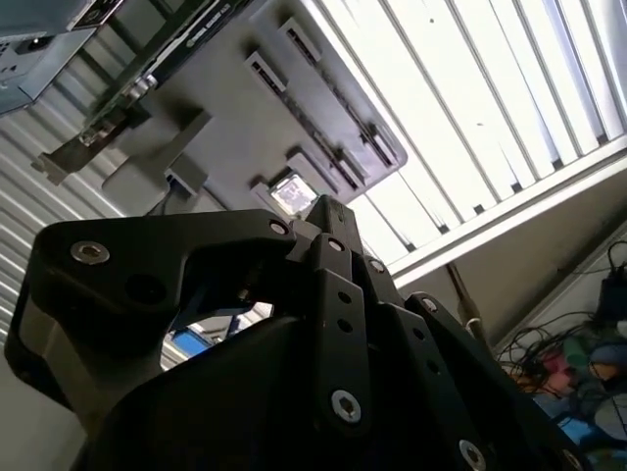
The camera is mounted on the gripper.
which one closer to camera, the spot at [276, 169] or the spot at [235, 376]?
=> the spot at [235, 376]
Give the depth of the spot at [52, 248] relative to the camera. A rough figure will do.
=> roughly 68 mm
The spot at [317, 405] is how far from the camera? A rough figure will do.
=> roughly 61 mm
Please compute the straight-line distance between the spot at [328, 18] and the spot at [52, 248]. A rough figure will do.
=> roughly 294 mm
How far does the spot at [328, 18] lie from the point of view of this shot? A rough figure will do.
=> roughly 300 mm
